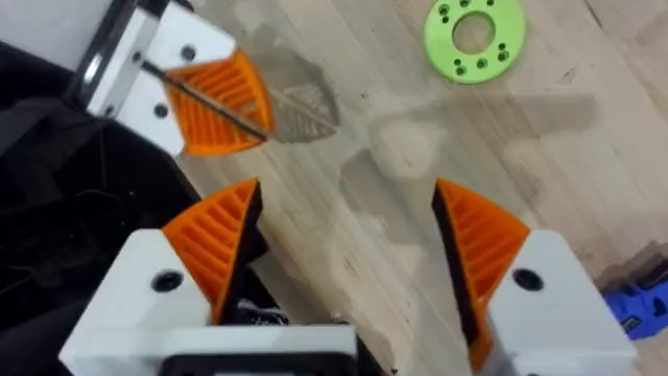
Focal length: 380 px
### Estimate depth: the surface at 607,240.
15.0in

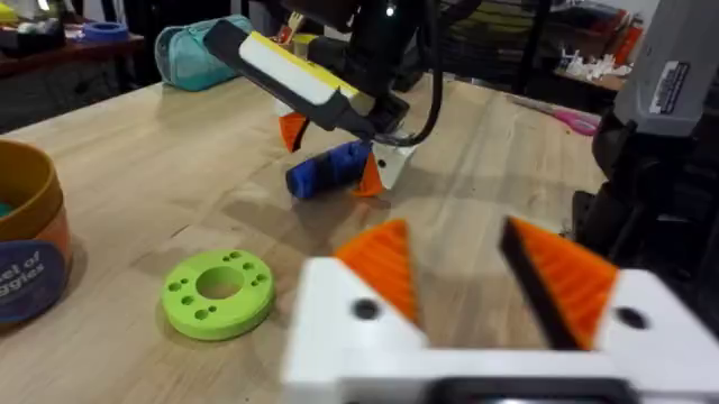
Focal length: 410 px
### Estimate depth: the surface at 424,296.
15.3in

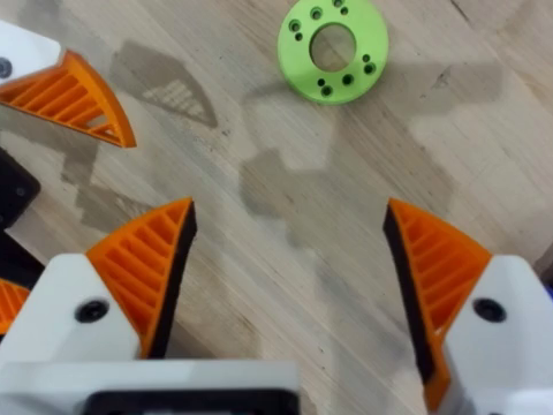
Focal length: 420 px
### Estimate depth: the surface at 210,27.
14.5in

